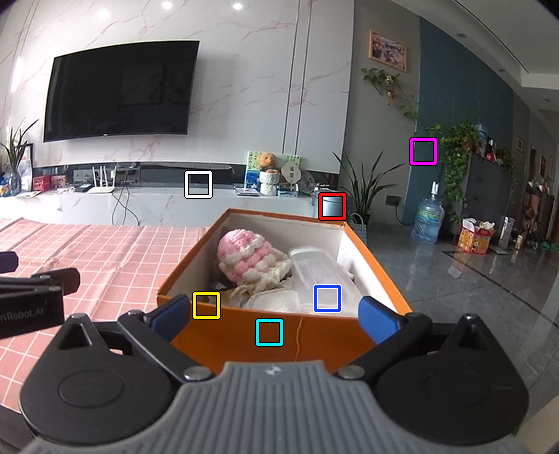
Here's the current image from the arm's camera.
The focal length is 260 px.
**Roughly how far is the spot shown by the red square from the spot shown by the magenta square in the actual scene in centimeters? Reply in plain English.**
The vector from the spot shown by the red square to the spot shown by the magenta square has a length of 135 centimetres.

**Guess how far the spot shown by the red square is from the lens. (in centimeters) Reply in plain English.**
The distance between the lens and the spot shown by the red square is 159 centimetres.

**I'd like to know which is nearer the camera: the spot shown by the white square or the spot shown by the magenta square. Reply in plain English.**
Comparing the spot shown by the white square with the spot shown by the magenta square, the nearer to the camera is the spot shown by the white square.

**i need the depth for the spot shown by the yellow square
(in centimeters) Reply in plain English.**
From the viewpoint of this photo, the spot shown by the yellow square is 18 centimetres away.

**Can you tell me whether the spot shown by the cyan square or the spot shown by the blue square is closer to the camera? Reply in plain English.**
Of the spot shown by the cyan square and the spot shown by the blue square, the camera is closer to the spot shown by the cyan square.

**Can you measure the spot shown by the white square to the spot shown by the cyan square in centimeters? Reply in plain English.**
Taking depth into account, the spot shown by the white square and the spot shown by the cyan square are 179 centimetres apart.

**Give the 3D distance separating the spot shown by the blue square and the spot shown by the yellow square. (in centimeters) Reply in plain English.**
The straight-line distance between the spot shown by the blue square and the spot shown by the yellow square is 14 centimetres.

